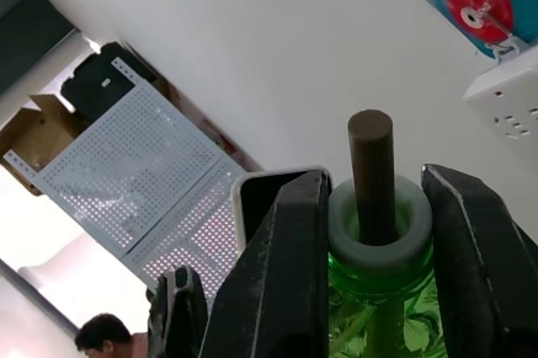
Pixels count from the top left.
Roughly how long would you say the dark wick rod at <369, 156> is? Answer: 25 mm.
